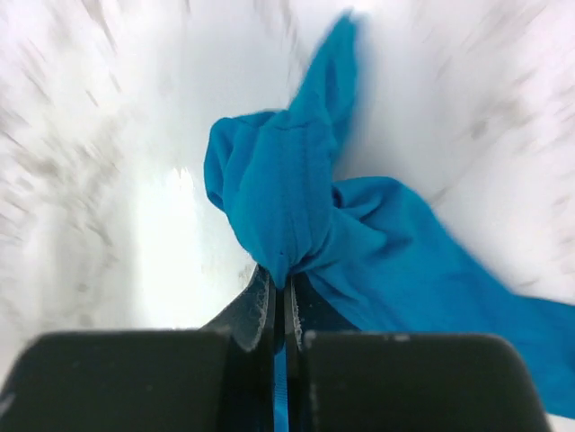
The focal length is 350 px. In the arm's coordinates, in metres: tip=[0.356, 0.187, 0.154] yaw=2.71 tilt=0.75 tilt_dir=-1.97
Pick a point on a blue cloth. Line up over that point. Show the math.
Blue cloth: pixel (386, 292)
Spot straight below the gripper: (287, 222)
Offset right in the image: about 0.081 m
Offset up in the image: about -0.056 m
Image right, in the arm's axes = (cos(yaw), sin(yaw)) = (cos(2.71), sin(2.71)) = (-0.908, 0.418)
Image up, in the arm's axes = (-sin(yaw), cos(yaw)) = (-0.418, -0.908)
Move = offset right * image right + offset up * image up = 0.081 * (-0.908, 0.418) + (-0.056) * (-0.418, -0.908) = (-0.050, 0.085) m
Target = tip + move = (0.356, 0.187) + (-0.050, 0.085) = (0.306, 0.272) m
Length of the move = sqrt((-0.050)^2 + 0.085^2) = 0.099 m
Already lined up (within 0.02 m)? 0.099 >= 0.02, so no
